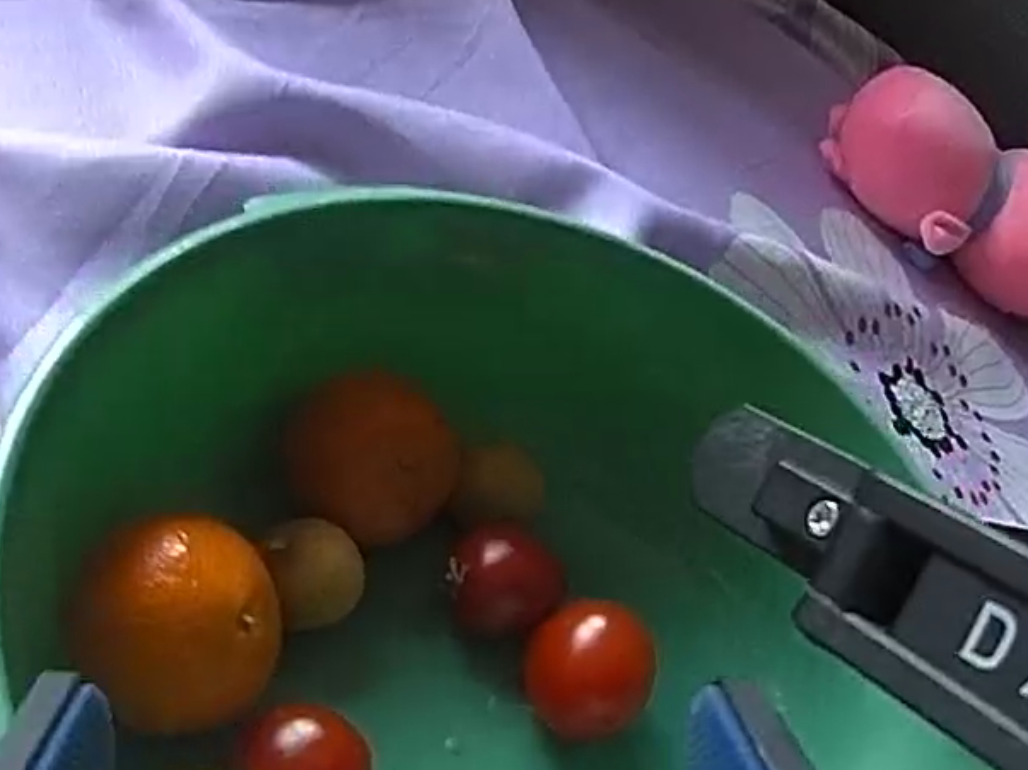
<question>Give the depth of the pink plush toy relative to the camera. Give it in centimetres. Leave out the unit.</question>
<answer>46.0</answer>
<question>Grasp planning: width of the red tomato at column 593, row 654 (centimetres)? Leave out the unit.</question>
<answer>3.0</answer>
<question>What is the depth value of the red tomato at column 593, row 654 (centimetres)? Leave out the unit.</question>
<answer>22.9</answer>
